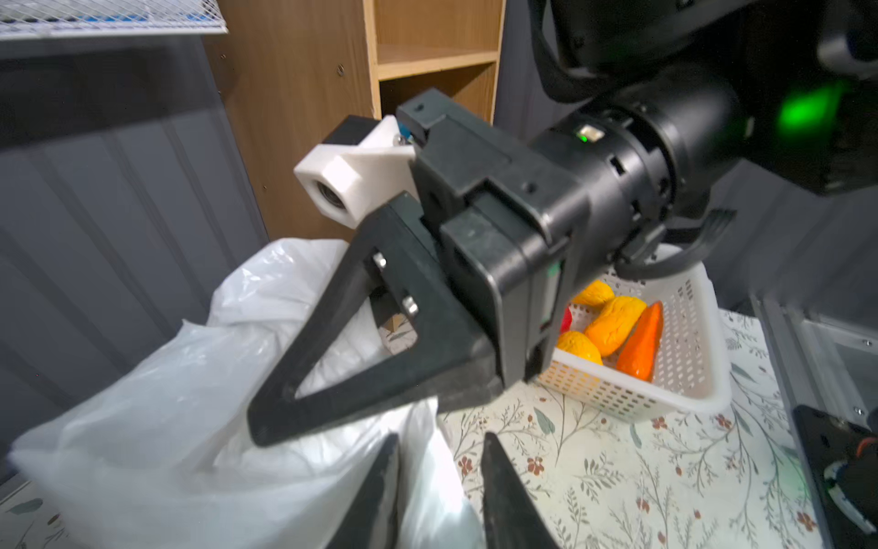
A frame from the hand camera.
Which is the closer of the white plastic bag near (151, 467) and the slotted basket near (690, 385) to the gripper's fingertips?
white plastic bag
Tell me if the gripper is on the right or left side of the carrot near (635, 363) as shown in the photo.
left
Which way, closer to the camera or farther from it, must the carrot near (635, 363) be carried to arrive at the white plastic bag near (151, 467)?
closer
